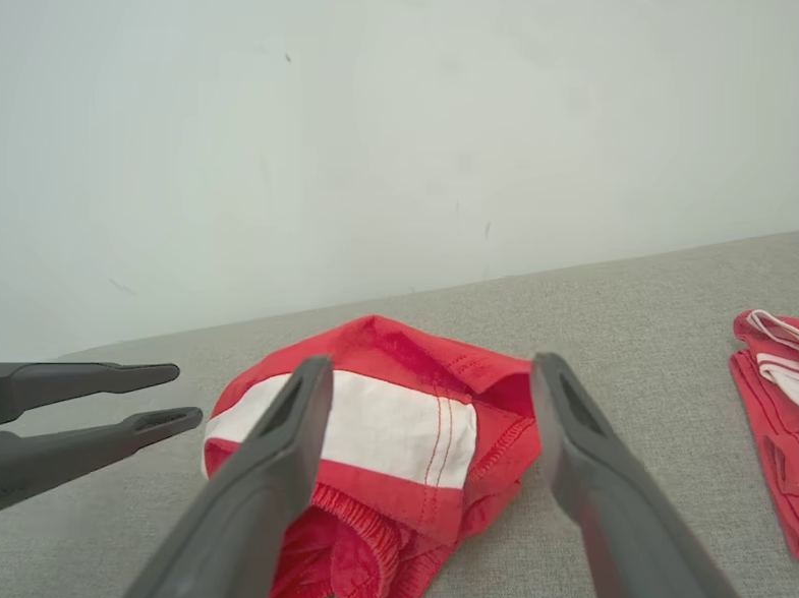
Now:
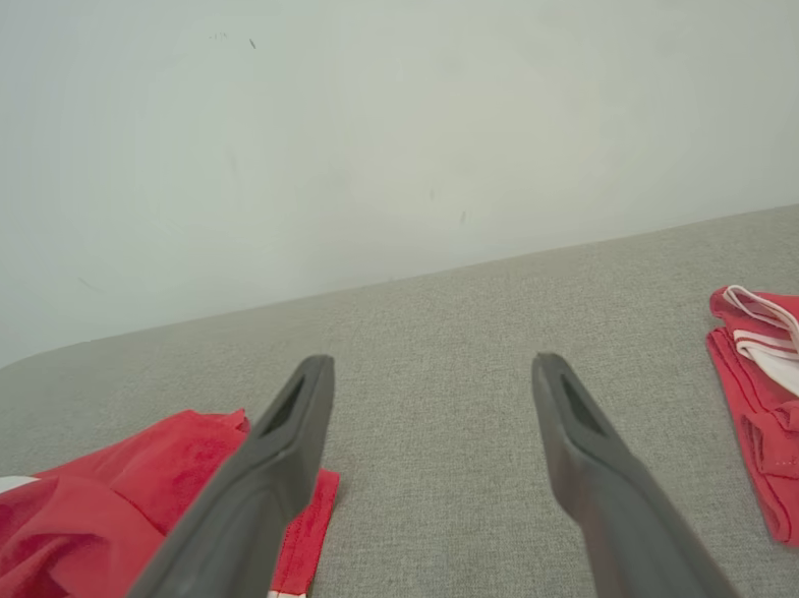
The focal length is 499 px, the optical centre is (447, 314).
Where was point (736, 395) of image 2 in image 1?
[759, 416]
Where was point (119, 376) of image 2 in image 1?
hidden
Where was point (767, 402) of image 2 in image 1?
[789, 424]
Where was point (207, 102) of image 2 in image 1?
[242, 114]
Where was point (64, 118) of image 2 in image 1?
[104, 126]
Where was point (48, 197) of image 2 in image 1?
[85, 202]
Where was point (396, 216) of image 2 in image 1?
[421, 228]
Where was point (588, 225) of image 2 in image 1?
[610, 242]
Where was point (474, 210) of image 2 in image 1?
[498, 224]
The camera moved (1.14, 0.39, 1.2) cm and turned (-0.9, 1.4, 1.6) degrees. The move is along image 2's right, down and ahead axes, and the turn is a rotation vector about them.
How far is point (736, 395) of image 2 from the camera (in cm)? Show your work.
Match in image 1: (759, 416)
Lens distortion: small
With the camera's turn undone = (759, 416) rotated by (0.9, -1.4, -1.6) degrees = (744, 398)
Parallax in x = 744 - 736 = 8 px, too small to triangulate
Depth: about 24.6 cm
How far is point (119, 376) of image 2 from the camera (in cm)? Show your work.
Match in image 1: hidden, so can't triangulate
Depth: about 43.6 cm
